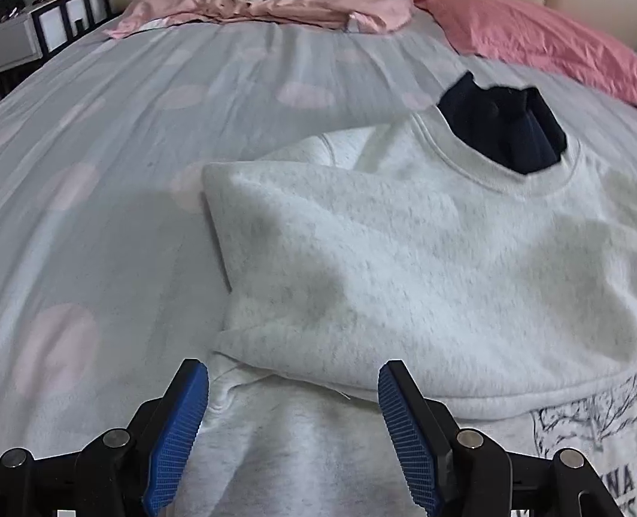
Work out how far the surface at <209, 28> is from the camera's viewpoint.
60 centimeters.

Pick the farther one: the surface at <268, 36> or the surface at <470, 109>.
The surface at <268, 36> is further away.

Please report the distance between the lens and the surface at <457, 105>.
Estimated at 30 centimeters.

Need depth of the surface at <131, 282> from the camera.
Close to 22 centimeters.

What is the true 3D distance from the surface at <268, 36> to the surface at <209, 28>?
14 centimeters or so.

